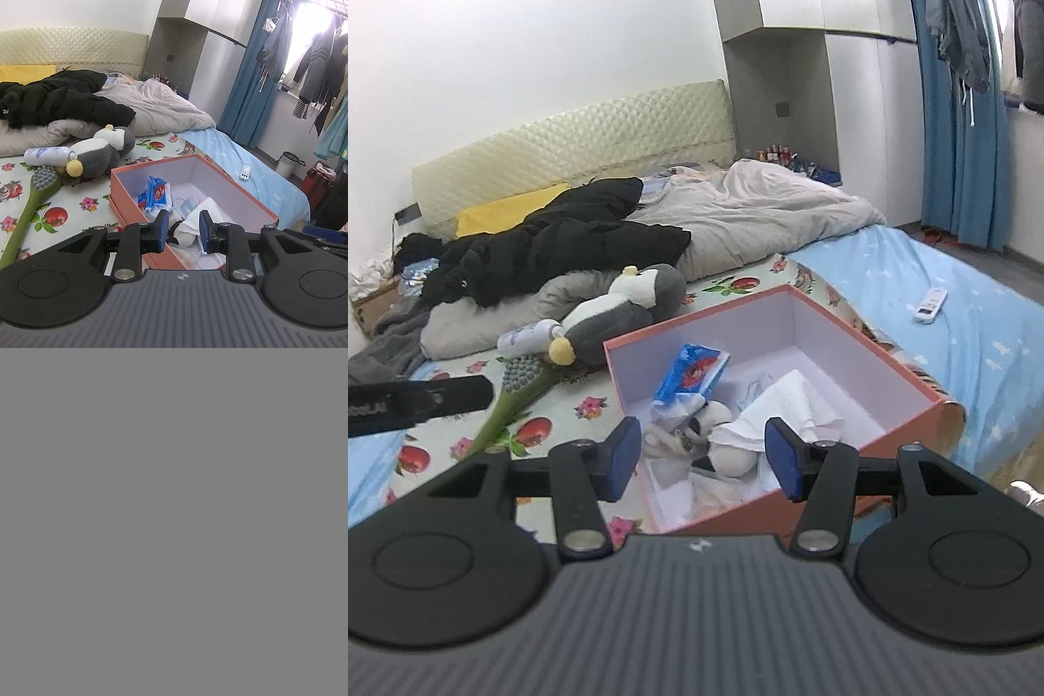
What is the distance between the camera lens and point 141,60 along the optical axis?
6.499ft

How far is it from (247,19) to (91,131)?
94.53 inches

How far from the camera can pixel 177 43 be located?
2.080 metres

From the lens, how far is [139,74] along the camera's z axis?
206.7cm

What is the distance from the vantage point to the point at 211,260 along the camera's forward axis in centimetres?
46.9

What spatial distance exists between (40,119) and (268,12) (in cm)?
270.9

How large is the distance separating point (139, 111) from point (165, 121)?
158mm

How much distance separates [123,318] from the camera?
0.042 metres

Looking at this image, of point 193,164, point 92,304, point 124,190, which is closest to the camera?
point 92,304

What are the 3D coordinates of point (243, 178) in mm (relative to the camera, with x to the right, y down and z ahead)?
(295, 22, 828)

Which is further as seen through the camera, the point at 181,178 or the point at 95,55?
the point at 95,55

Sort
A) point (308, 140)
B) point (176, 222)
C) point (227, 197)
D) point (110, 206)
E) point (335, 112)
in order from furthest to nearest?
1. point (308, 140)
2. point (335, 112)
3. point (227, 197)
4. point (110, 206)
5. point (176, 222)

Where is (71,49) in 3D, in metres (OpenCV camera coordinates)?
(-1.009, -1.182, 1.466)

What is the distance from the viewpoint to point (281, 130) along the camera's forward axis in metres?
2.269

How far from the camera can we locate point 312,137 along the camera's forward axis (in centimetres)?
193.4

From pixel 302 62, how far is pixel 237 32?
1001 millimetres

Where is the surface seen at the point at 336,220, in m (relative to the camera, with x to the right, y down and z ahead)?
(1.374, 0.414, 1.258)

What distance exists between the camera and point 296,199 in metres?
0.819

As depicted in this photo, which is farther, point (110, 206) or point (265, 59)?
point (265, 59)

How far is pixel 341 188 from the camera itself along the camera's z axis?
126.3 centimetres

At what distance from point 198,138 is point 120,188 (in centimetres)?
70.0

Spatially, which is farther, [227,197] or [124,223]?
[227,197]

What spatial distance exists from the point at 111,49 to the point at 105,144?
1645 millimetres
